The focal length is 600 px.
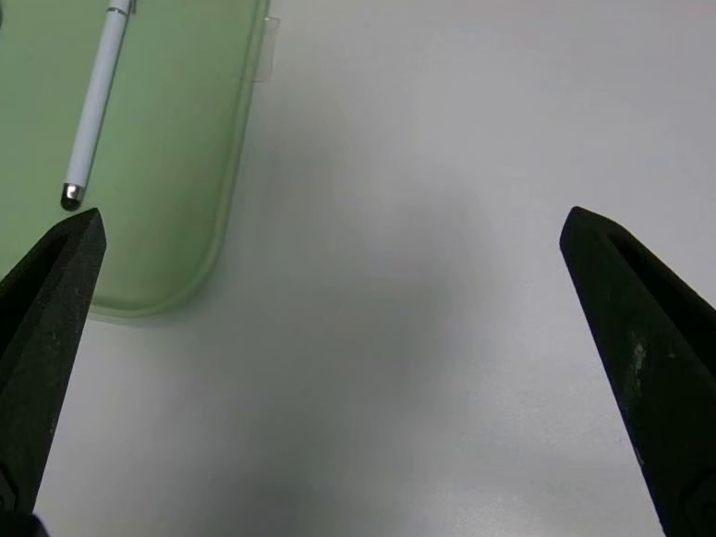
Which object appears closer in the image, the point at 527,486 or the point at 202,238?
the point at 527,486

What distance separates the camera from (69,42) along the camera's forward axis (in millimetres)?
262

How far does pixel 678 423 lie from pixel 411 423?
0.15 meters

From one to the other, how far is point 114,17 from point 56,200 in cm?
8.6

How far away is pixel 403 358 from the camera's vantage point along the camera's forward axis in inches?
9.11

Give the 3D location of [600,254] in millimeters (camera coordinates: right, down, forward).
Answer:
(41, -2, 108)

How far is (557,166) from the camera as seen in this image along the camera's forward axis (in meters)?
0.24

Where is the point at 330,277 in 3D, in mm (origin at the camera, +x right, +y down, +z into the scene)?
(-12, 4, 238)

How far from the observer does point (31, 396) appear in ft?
0.26

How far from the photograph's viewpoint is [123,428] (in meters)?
0.23

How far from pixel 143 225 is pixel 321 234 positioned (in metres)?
0.08

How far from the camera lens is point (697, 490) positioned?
0.268 feet

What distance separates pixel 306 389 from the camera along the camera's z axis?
23.1 centimetres

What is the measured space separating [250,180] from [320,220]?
3.4 cm

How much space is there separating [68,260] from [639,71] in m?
0.23

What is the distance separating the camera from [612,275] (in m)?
0.10

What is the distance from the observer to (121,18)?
0.26 metres

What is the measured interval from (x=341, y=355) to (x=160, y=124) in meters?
0.13

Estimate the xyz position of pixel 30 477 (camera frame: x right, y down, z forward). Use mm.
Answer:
(-45, 29, 78)

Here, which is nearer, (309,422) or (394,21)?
(309,422)

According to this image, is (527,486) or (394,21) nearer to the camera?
(527,486)
